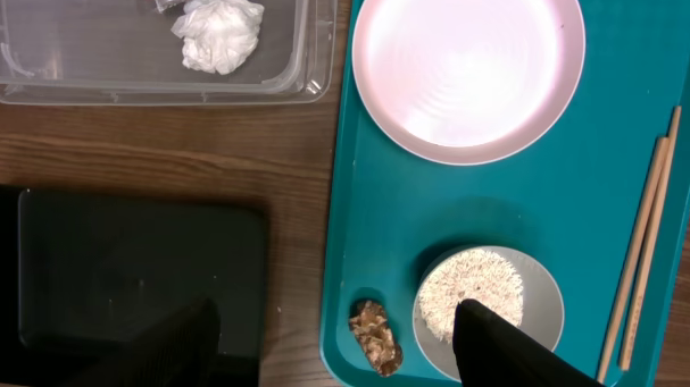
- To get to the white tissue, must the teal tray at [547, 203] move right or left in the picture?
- left
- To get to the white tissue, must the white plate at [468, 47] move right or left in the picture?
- left
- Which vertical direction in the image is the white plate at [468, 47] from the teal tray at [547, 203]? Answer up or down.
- up
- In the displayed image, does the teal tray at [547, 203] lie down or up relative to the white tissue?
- down
